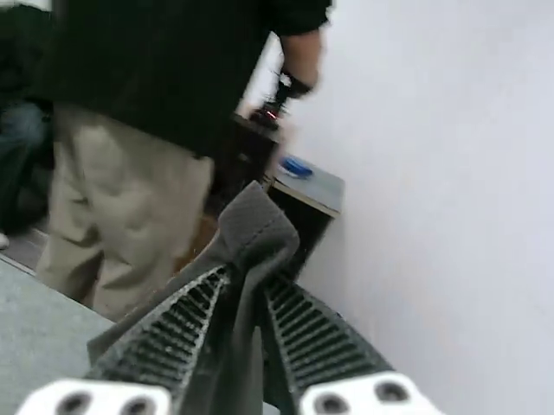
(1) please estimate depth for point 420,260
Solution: About 1176 mm
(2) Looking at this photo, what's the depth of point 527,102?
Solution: About 1066 mm
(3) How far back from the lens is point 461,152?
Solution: About 1196 mm
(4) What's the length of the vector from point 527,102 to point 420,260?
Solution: About 522 mm
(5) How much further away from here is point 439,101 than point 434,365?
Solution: About 376 mm
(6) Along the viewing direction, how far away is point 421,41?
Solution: About 1348 mm
